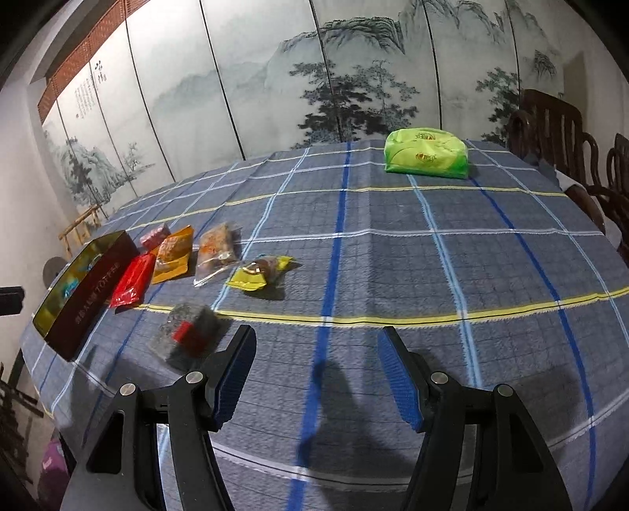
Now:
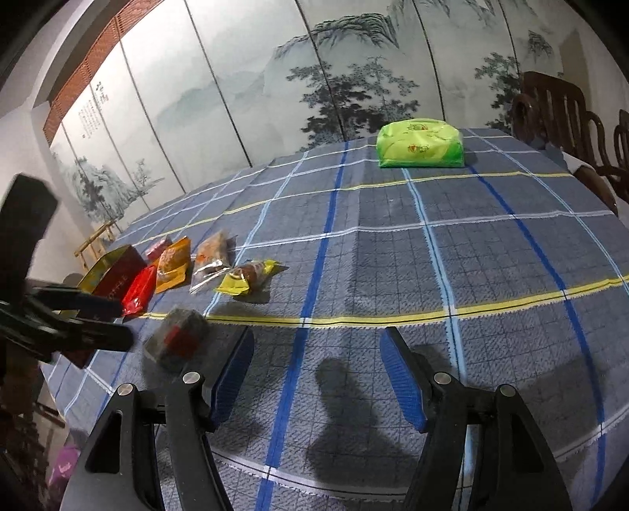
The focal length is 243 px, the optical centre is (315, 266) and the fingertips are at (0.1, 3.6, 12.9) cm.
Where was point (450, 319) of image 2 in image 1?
[463, 322]
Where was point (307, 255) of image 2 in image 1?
[321, 253]
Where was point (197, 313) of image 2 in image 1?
[208, 308]
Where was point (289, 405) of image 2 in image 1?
[317, 404]
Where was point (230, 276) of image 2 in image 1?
[244, 271]
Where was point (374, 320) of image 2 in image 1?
[394, 321]
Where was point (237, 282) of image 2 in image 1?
[252, 277]
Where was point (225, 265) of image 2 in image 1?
[233, 258]
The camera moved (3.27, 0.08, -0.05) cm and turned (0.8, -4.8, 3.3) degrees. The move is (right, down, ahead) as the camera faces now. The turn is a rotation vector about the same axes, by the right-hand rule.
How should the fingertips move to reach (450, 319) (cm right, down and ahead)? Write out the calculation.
Match in image 1: (463, 322)
Lens distortion: too large to triangulate
Estimated depth ≈ 13.8 cm
Right of the camera ≈ 8.8 cm
Down from the camera ≈ 3.4 cm
From the fingertips = (right, down, depth) - fingertips = (8.8, 3.4, 13.8) - (0.1, 3.6, 12.9) = (8.7, -0.2, 0.9) cm
Between the fingers? no
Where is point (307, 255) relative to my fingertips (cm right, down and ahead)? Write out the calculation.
Match in image 1: (321, 253)
Lens distortion: small
With the camera's turn undone = (321, 253) rotated by (-0.8, 4.8, -3.3) degrees = (341, 255)
Parallax in x = 341 - 307 = 34 px
Pixels from centre = 341 - 315 = 26 px
Depth = (focal length · move right - pixels from centre · move ahead) / parallax = (243 · 3.27 - 26 · (-0.05)) / 34 = (794.61 - (-1.3)) / 34 = 795.91 / 34 = 23.4 cm
Right of the camera = (x - centre x) · depth / focal length = (307 - 315) · 23.4 / 243 = -0.8 cm
Down from the camera = (y - centre y) · depth / focal length = (255 - 266) · 23.4 / 243 = -1.1 cm
From the fingertips = (right, down, depth) - fingertips = (-0.8, -1.1, 23.4) - (0.1, 3.6, 12.9) = (-0.9, -4.7, 10.5) cm
Between the fingers? no
